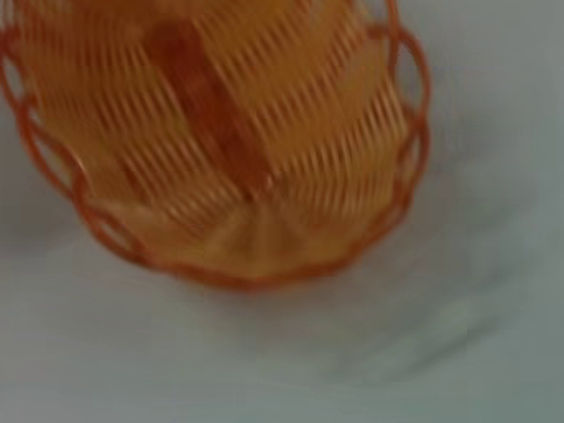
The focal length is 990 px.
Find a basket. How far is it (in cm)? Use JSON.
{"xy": [217, 109], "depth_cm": 35.7}
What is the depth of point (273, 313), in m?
0.34
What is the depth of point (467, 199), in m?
0.35
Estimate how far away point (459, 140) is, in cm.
36.3
